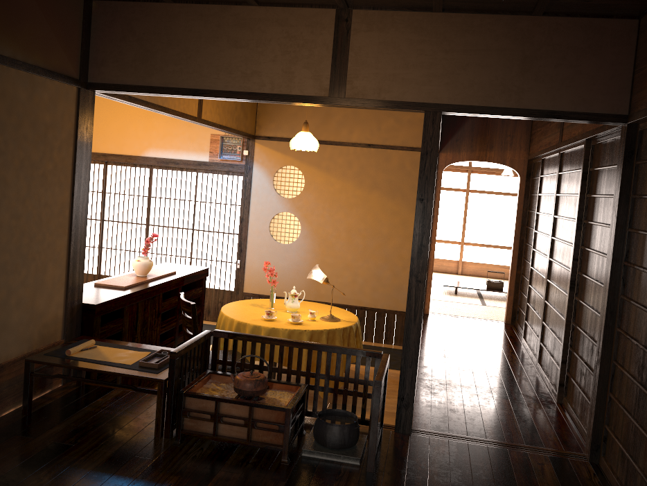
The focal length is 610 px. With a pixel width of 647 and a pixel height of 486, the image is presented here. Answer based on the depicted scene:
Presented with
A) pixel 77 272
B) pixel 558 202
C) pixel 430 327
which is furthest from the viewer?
pixel 430 327

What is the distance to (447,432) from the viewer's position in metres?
3.96

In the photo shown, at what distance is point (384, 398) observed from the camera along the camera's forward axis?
3793 mm

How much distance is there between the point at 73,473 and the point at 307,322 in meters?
2.76

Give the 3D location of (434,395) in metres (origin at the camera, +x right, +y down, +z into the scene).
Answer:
(0.83, 1.14, 4.65)

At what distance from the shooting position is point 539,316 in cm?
577

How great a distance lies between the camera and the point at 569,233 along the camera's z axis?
489 centimetres

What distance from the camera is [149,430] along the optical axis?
142 inches

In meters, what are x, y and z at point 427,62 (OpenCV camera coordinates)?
(0.63, -1.09, 3.69)

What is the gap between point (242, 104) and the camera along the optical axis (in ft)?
24.0

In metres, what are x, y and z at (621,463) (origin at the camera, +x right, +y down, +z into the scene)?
(1.60, 1.18, 3.35)

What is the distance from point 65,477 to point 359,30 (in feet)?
9.62

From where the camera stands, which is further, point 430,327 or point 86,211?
point 430,327

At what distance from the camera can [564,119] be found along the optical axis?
3.56 meters

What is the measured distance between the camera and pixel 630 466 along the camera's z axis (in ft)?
10.5

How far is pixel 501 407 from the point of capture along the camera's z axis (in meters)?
4.51

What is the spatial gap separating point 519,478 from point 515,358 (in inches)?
103

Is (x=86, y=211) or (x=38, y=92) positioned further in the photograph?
(x=86, y=211)

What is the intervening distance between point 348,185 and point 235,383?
456cm

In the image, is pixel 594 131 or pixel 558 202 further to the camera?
pixel 558 202

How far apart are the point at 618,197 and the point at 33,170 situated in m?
3.46

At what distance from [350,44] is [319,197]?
13.5 feet

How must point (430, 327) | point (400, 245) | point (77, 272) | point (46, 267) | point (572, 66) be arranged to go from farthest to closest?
1. point (400, 245)
2. point (430, 327)
3. point (77, 272)
4. point (46, 267)
5. point (572, 66)
